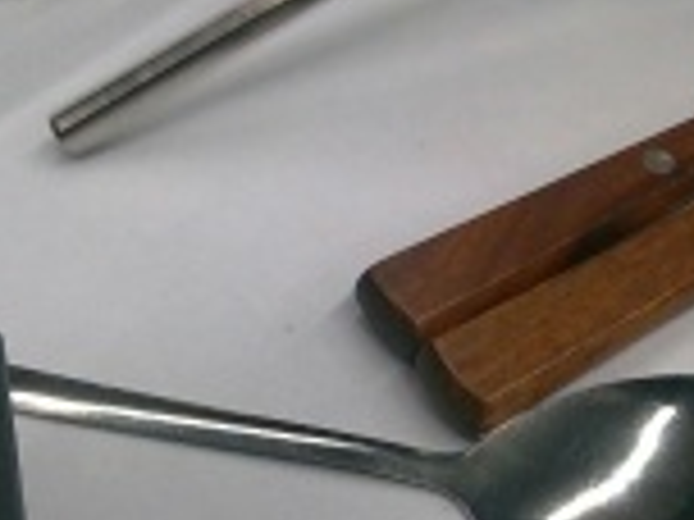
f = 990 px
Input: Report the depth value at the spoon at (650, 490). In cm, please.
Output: 12.9
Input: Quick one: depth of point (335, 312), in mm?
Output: 164
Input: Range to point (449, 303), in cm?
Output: 15.3
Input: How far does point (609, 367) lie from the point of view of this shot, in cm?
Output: 16.0
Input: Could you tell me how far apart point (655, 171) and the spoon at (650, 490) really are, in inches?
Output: 2.7
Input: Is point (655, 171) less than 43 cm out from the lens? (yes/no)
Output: Yes.
